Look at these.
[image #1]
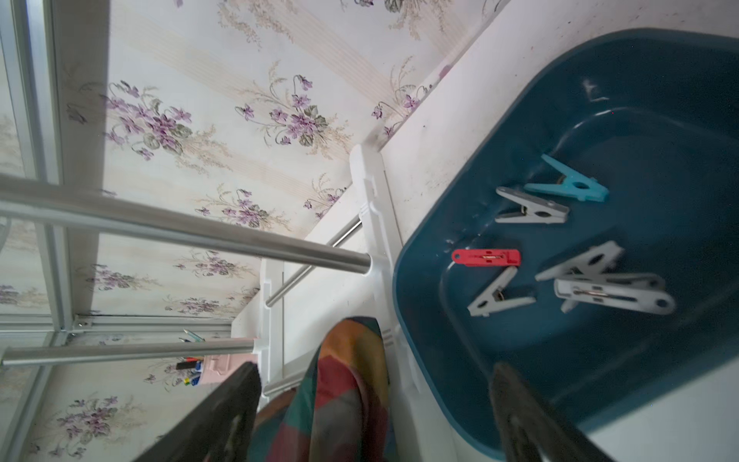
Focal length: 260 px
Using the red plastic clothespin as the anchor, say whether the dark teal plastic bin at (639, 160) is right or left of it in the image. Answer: right
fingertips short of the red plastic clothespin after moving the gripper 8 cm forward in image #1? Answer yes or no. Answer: yes
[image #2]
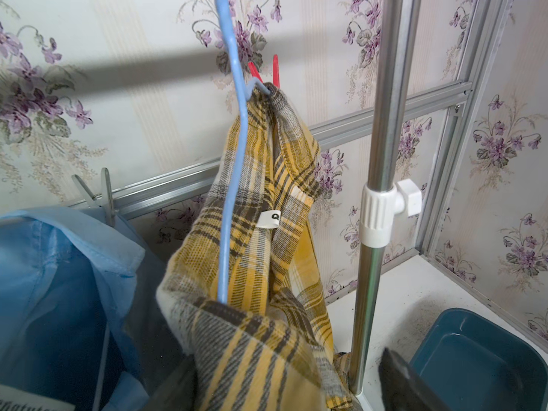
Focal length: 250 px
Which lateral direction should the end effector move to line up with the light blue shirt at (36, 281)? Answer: left
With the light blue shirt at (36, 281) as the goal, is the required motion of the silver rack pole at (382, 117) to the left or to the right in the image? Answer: left
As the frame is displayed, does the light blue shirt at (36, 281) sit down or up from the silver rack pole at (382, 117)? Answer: down
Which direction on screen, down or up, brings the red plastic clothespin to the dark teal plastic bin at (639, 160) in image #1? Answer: up
